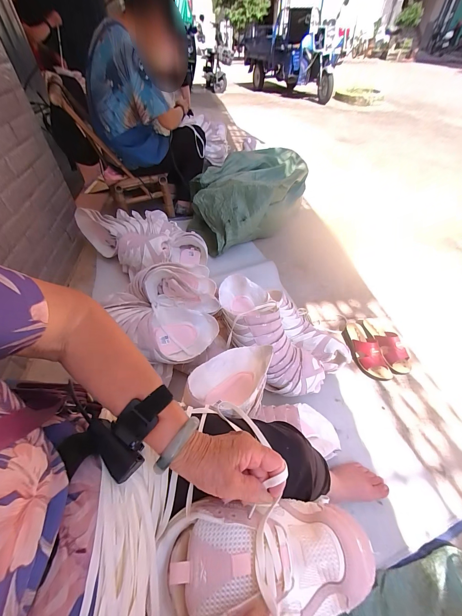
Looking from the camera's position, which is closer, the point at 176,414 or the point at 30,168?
the point at 176,414

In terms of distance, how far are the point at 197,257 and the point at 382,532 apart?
1.058 m

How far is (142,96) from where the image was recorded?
1098 millimetres

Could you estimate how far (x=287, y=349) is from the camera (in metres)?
0.727

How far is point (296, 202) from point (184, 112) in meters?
0.719

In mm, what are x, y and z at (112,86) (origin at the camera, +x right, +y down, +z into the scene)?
(-456, -853, 994)

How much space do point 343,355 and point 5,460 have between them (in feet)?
2.548

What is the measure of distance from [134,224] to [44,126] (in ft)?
2.013

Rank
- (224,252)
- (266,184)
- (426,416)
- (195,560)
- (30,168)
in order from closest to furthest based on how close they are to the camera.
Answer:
1. (195,560)
2. (426,416)
3. (30,168)
4. (266,184)
5. (224,252)

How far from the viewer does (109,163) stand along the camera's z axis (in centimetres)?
122.2

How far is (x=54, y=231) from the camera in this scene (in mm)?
1022

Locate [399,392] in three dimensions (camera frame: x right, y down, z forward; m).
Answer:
(0.546, 0.272, 0.835)

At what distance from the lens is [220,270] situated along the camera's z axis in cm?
122.0

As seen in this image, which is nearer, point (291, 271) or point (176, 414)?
point (176, 414)

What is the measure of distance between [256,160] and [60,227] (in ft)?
3.183

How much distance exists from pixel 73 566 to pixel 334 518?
0.258m

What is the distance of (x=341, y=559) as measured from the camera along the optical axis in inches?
10.00

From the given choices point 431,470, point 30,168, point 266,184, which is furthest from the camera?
point 266,184

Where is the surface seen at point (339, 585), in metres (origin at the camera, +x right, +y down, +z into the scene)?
(0.105, 0.269, 0.250)

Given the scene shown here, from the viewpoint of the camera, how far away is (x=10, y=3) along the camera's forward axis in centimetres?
110.5

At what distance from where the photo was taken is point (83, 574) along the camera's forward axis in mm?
220

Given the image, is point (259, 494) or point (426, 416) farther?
point (426, 416)

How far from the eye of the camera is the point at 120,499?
275 millimetres
